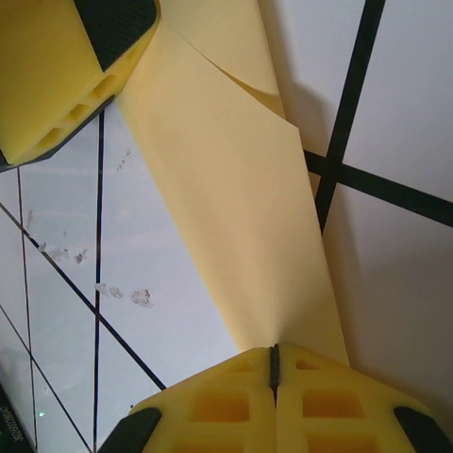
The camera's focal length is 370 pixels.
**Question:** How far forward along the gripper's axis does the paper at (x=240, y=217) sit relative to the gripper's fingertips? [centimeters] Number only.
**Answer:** 1.7

